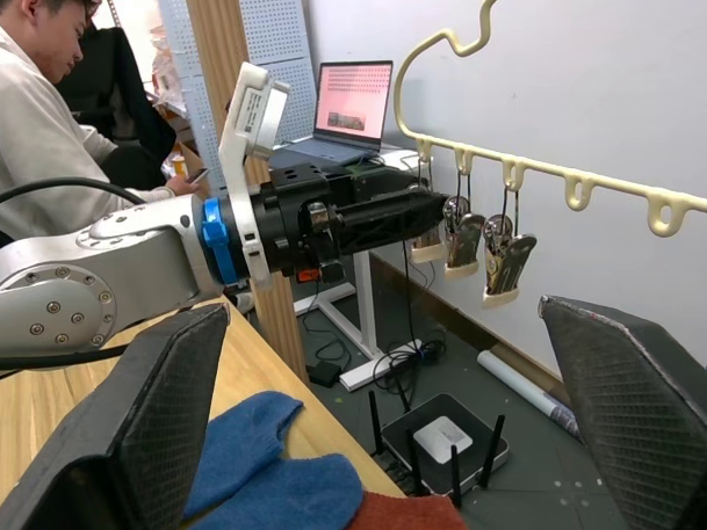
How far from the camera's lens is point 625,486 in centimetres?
7.7

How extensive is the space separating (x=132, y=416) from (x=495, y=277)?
209 millimetres

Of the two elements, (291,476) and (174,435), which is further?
(291,476)

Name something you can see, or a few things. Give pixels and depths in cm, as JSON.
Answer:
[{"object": "person", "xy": [29, 118], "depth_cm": 78.6}]

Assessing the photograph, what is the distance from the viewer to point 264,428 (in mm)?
408

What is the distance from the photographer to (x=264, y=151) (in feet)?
0.76

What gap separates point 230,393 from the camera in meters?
0.46

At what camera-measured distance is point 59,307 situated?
20.7 cm

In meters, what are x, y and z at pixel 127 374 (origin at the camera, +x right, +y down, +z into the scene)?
(-0.035, 0.017, 0.069)

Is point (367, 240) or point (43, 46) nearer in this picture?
point (367, 240)

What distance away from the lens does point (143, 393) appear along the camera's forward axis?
65mm

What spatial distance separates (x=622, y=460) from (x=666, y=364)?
2.0cm

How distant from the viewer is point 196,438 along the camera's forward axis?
8.3cm

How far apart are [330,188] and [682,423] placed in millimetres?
214

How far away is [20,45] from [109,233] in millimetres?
933

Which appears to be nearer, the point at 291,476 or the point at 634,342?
the point at 634,342

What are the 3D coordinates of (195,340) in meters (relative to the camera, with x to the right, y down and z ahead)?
(-0.029, 0.014, 0.084)

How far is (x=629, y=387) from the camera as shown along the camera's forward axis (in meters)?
0.07
